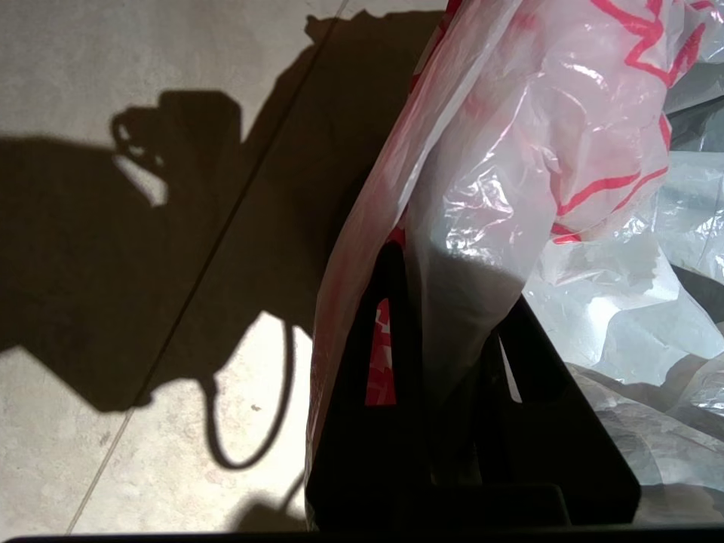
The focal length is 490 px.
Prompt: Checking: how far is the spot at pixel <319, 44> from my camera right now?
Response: Looks like 38.0 centimeters.

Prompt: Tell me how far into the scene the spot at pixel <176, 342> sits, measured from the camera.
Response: The depth is 35.8 centimeters.

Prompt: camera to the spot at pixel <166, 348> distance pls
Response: Somewhere near 35.7 centimeters.

